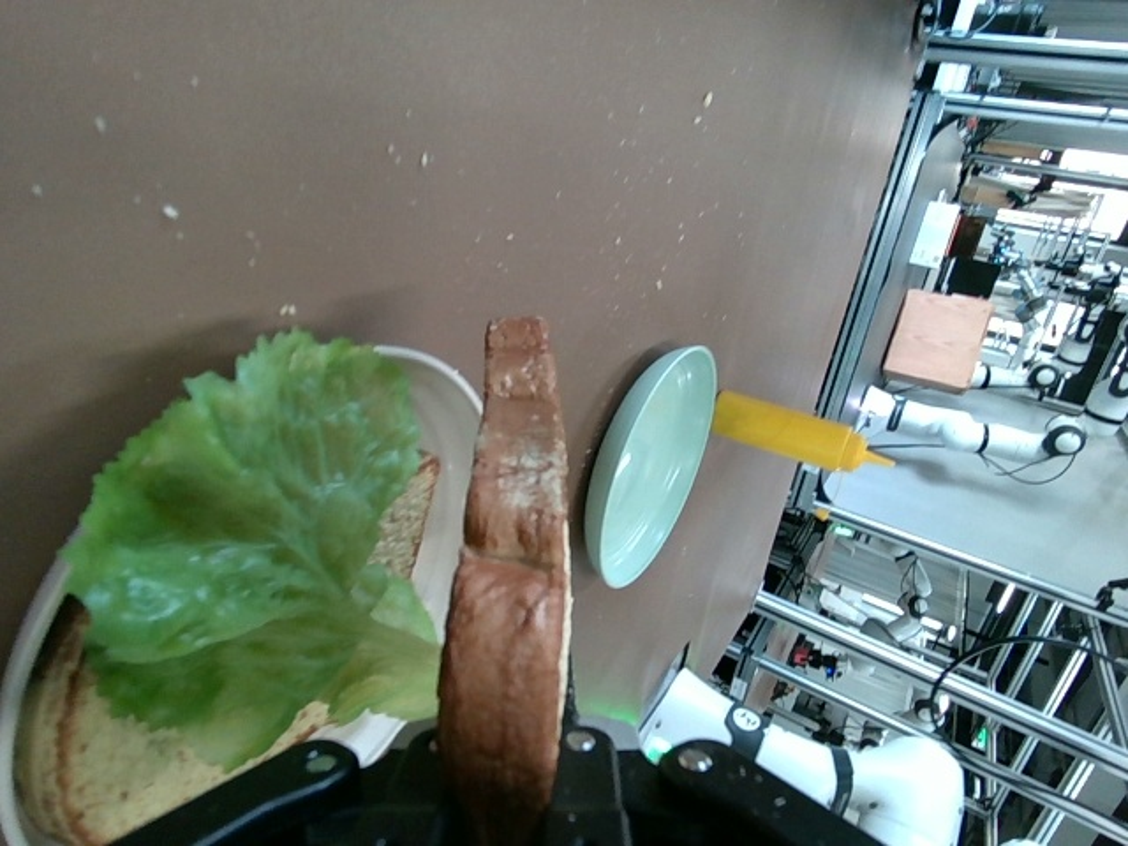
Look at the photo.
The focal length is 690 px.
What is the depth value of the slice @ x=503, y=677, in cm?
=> 9.7 cm
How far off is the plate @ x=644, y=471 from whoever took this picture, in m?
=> 0.563 m
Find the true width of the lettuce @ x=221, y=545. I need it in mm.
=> 75 mm
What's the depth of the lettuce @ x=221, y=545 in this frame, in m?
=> 0.166 m
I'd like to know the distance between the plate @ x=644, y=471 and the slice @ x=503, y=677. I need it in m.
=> 0.471 m
